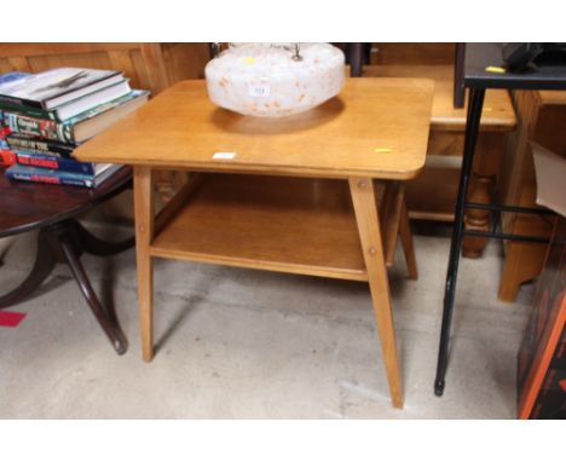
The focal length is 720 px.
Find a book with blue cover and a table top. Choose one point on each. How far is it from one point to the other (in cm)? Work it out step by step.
Book with blue cover: pixel (59, 175), depth ≈ 165.5 cm
Table top: pixel (278, 144), depth ≈ 131.2 cm
Gap across the image ≈ 50.9 cm
Depth gap = 165.5 - 131.2 = 34.3 cm
Total distance = √(gap across the image² + depth gap²) = √(50.9² + 34.3²) = 61.4 cm
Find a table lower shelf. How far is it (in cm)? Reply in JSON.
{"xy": [266, 225], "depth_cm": 154.8}
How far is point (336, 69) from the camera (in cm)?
135.0
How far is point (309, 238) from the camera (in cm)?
149.1
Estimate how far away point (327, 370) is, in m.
1.661
